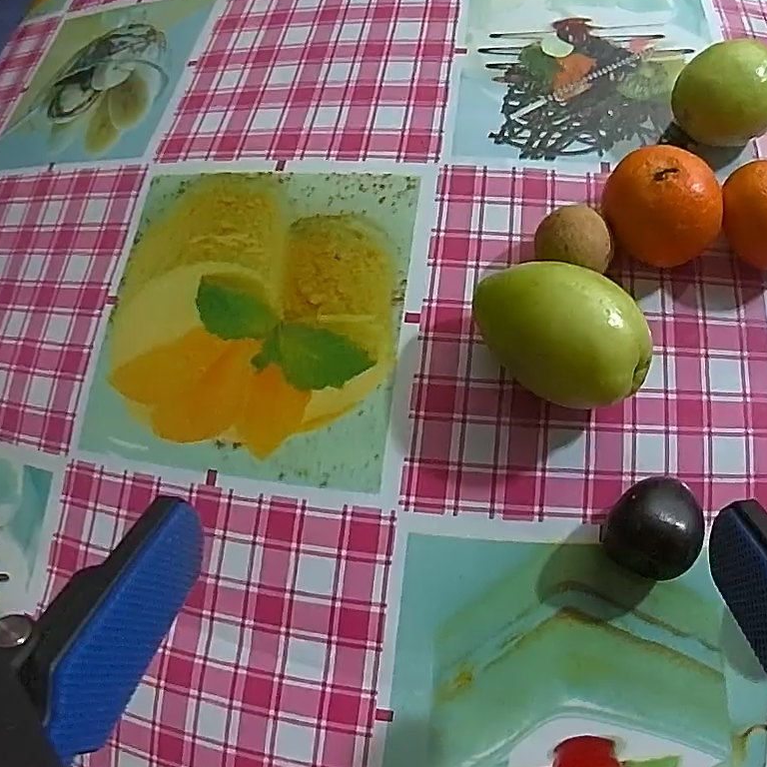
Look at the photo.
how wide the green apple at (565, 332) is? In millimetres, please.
42 millimetres
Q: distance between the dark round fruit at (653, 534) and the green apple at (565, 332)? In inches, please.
2.3 inches
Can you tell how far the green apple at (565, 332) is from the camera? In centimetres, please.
15.8 centimetres
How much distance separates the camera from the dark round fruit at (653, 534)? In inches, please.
5.9 inches
